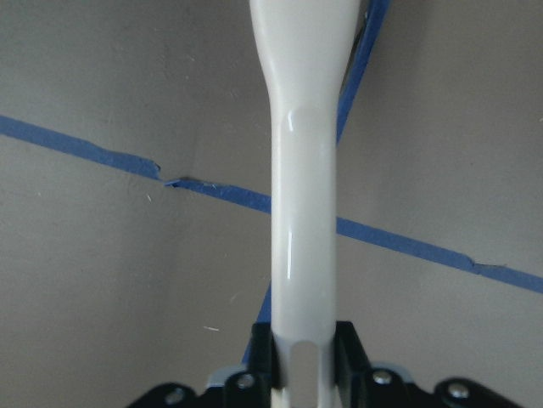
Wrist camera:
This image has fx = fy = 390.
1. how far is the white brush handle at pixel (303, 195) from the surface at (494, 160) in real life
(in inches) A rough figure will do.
Around 5 inches.
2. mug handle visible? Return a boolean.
False
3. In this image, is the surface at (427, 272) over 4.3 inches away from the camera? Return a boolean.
True
